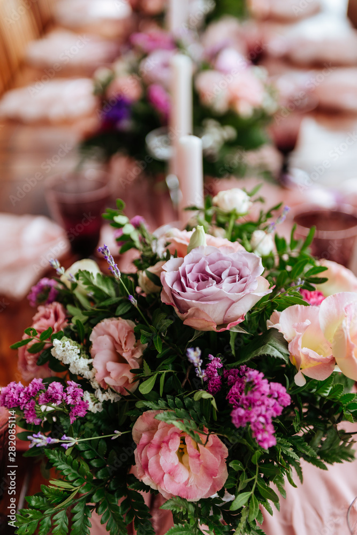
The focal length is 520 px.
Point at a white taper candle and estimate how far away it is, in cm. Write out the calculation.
Location: (180, 104)
Edge pixels: (175, 174), (183, 54)
Size in pixels = √((183 - 175)² + (174 - 54)²) = 120 px
Physical size ≈ 15.7 cm
Depth = focal length × physical size / size in pixels = 520 × 15.7 / 120 = 68.0 cm
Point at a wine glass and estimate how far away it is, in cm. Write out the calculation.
Location: (80, 206)
Edge pixels: (76, 172), (84, 257)
Size in pixels = √((84 - 76)² + (257 - 172)²) = 85 px
Physical size ≈ 10.5 cm
Depth = focal length × physical size / size in pixels = 520 × 10.5 / 85 = 64.2 cm
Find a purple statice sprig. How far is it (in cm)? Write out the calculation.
Location: (213, 374)
Edge pixels: (213, 356), (213, 395)
Size in pixels = 395 - 356 = 39 px
Physical size ≈ 2.8 cm
Depth = focal length × physical size / size in pixels = 520 × 2.8 / 39 = 37.3 cm
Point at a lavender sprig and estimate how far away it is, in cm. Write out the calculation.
Location: (110, 261)
Edge pixels: (102, 247), (119, 279)
Size in pixels = √((119 - 102)² + (279 - 247)²) = 36 px
Physical size ≈ 2.7 cm
Depth = focal length × physical size / size in pixels = 520 × 2.7 / 36 = 39.0 cm
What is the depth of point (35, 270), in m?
0.661
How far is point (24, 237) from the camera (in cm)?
70.2
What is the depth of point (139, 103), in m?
0.868
